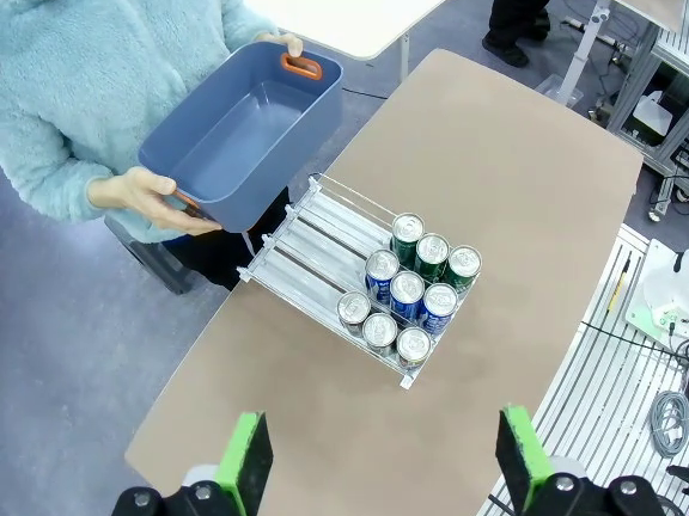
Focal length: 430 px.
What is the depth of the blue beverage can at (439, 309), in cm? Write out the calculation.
Actual size ≈ 4.8 cm
Edge pixels: (422, 304), (453, 314)
Apparent size = √((453 − 422)² + (314 − 304)²) = 33 px
Depth = focal length × actual size / apparent size = 430 × 4.8 / 33 = 62.5 cm
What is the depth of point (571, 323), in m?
0.76
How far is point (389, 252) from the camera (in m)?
0.66
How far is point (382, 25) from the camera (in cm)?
103.8
